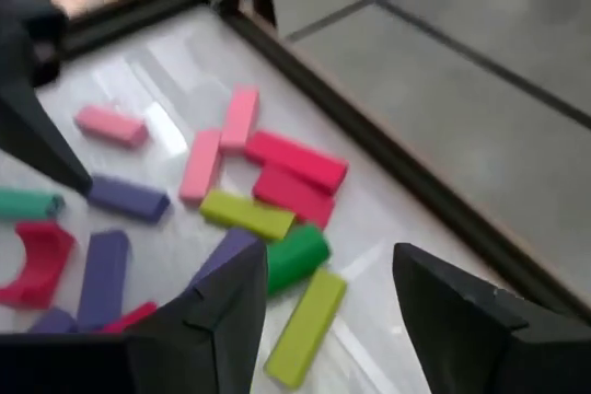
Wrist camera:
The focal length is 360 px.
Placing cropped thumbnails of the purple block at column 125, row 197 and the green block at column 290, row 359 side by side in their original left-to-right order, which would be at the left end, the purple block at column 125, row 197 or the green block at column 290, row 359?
the purple block

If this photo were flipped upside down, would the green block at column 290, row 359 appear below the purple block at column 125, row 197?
no

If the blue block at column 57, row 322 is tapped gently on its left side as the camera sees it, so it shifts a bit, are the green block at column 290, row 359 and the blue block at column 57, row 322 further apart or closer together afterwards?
closer together

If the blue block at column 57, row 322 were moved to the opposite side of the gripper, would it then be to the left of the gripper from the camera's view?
no

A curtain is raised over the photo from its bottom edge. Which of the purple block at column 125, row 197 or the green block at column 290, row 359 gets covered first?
the green block

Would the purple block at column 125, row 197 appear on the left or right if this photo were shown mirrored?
right

